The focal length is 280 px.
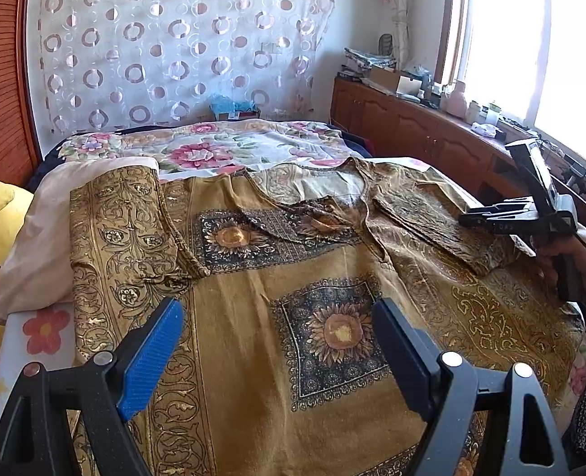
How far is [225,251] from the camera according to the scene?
260mm

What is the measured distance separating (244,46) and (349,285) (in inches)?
79.32

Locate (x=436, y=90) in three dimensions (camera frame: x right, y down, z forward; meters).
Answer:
(0.996, -0.988, 1.525)

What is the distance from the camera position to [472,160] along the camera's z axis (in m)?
1.156

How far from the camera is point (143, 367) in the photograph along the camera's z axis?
0.233ft

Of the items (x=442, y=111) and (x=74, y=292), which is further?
(x=442, y=111)

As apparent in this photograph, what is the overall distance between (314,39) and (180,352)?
7.365 feet

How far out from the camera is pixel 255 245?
272 mm

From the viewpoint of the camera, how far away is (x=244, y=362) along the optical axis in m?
0.176

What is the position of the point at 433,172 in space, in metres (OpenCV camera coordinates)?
(0.266, -0.120, 0.470)

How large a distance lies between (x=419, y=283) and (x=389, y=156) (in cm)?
165.8

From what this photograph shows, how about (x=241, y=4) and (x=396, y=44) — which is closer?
(x=241, y=4)

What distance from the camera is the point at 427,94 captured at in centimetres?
156.4

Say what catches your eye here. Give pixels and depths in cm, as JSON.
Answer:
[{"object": "pale pillow", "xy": [44, 234], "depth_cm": 21.0}, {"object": "floral bedspread", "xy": [211, 148], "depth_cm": 108.9}, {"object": "gold-brown patterned garment", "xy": [320, 297], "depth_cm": 22.6}]

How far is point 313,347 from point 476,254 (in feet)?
0.803

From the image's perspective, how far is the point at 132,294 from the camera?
0.189 meters

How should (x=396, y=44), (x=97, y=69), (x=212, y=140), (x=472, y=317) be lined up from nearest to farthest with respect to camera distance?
(x=472, y=317) < (x=212, y=140) < (x=97, y=69) < (x=396, y=44)

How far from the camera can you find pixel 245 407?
150mm
